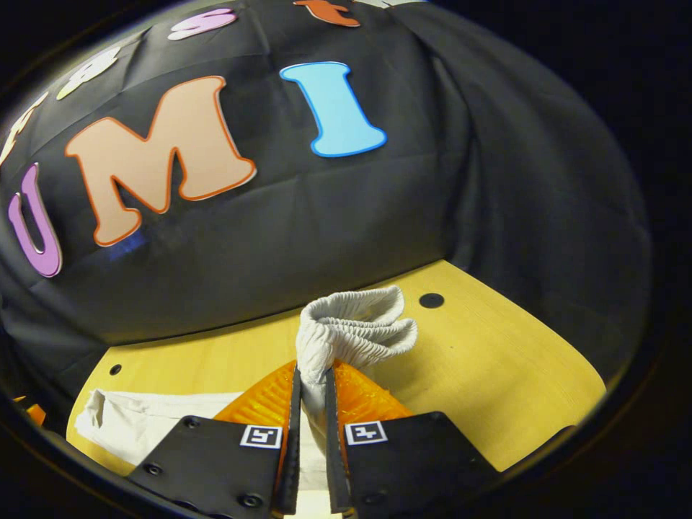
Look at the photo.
Query: Given the spot at pixel column 192, row 296 and the spot at pixel column 489, row 205, return the one farther from the camera. Reply in plain English.
Result: Of the spot at pixel column 192, row 296 and the spot at pixel column 489, row 205, the more distant from the viewpoint is the spot at pixel column 489, row 205.
Query: Let me check the distance from the spot at pixel column 244, row 239 to the spot at pixel column 192, row 296. No need to be exact. Reply in plain English.
Result: Measured point to point, the spot at pixel column 244, row 239 and the spot at pixel column 192, row 296 are 165 millimeters apart.
Query: Looking at this photo, what's the depth of the spot at pixel column 259, row 159? No need to be exact. Reply in plain English.
Result: Measured from the camera, the spot at pixel column 259, row 159 is 314 millimeters away.
Query: Measure the spot at pixel column 288, row 163 to the spot at pixel column 259, row 159, straight line. No need to be exact. Reply in plain English.
Result: The 3D distance between the spot at pixel column 288, row 163 and the spot at pixel column 259, row 159 comes to 47 millimeters.
Query: Guess how far the spot at pixel column 271, row 171 is from the lens. No need to be exact. Reply in plain English.
Result: The range from the camera to the spot at pixel column 271, row 171 is 328 millimeters.
Query: distance camera the spot at pixel column 244, row 239
No need to be exact. Reply in plain English.
Result: From the viewpoint of this photo, the spot at pixel column 244, row 239 is 352 millimeters away.
